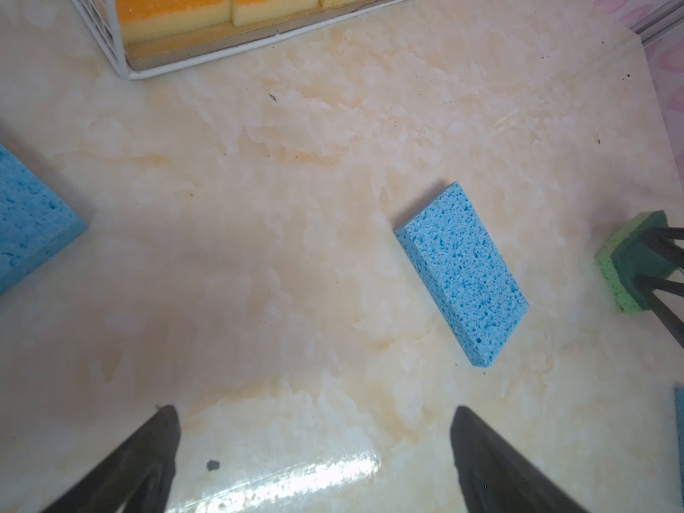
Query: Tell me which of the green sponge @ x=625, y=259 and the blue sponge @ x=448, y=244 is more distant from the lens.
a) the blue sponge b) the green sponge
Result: b
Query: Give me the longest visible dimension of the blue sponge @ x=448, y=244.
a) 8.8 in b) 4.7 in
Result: b
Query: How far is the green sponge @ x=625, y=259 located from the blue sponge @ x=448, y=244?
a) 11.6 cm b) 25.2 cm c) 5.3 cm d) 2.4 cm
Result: b
